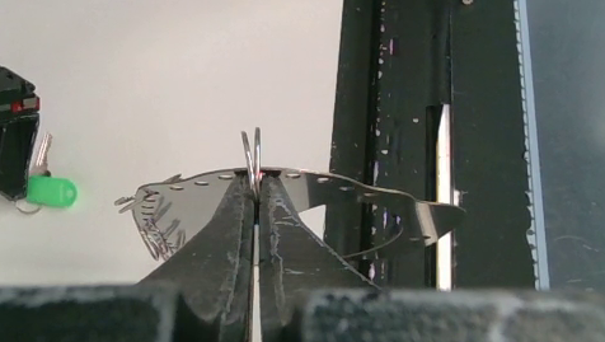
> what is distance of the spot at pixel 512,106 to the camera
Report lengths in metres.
About 0.458 metres from the camera.
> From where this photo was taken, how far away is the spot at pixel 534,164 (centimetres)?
The depth is 44.2 centimetres.
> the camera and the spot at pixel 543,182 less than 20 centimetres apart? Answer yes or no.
no
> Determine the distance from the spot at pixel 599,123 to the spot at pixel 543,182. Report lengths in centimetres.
7.4 centimetres or so.
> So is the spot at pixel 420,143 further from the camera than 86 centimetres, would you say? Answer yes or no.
no
